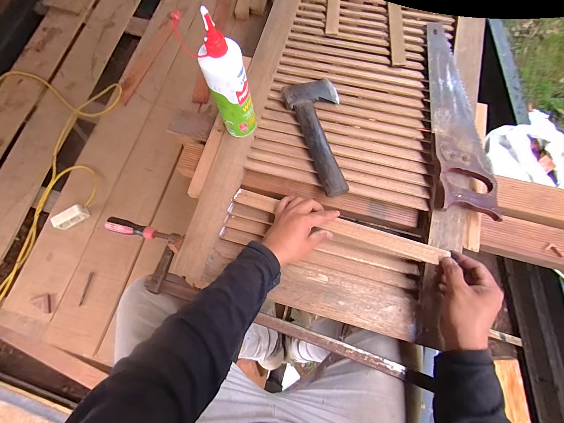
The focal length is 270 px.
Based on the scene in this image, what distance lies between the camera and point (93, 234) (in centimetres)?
98.5

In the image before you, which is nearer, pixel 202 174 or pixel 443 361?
pixel 443 361

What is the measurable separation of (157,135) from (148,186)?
0.218 metres

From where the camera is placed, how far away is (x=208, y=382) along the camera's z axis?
0.331 m

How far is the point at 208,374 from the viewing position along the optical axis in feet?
1.091

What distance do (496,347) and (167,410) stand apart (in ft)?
5.952

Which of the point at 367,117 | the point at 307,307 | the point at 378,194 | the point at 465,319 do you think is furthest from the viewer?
the point at 367,117

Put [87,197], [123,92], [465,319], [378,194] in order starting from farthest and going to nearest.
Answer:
[123,92]
[87,197]
[378,194]
[465,319]

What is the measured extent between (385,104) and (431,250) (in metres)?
0.333

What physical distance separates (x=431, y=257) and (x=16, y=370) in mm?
2191

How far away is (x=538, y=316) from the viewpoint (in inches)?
51.81

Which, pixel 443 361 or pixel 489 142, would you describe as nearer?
pixel 443 361

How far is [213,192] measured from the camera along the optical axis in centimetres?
53.0

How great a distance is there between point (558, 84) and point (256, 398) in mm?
2778

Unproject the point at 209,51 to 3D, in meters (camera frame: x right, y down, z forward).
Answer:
(-0.105, -0.231, 0.385)

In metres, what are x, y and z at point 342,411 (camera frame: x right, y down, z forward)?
(0.095, 0.316, 0.421)

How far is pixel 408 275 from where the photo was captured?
47.9 cm

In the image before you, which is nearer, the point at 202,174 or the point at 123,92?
the point at 202,174

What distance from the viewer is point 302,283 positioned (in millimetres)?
475

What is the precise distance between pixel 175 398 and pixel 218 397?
0.476 feet

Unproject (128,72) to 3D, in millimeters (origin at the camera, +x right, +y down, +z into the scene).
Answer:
(-685, -622, 1194)

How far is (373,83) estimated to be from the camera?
60.2 centimetres

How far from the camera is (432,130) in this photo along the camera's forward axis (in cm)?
53.8
